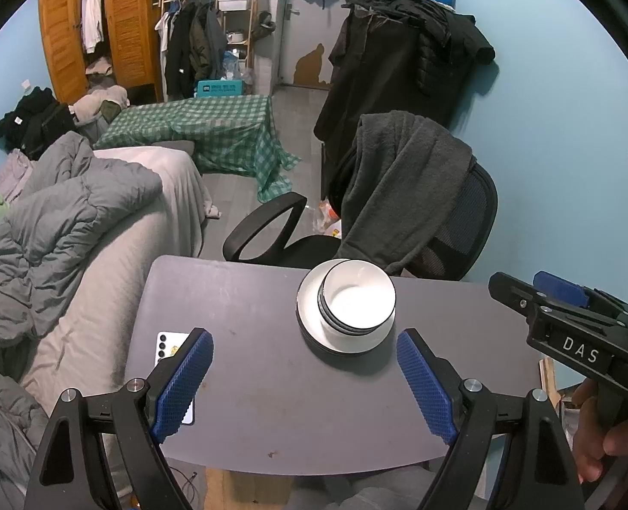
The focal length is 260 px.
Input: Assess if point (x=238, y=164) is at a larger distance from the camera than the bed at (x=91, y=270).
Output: Yes
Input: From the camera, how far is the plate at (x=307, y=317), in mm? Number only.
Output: 382
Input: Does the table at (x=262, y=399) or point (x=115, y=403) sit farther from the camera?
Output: table at (x=262, y=399)
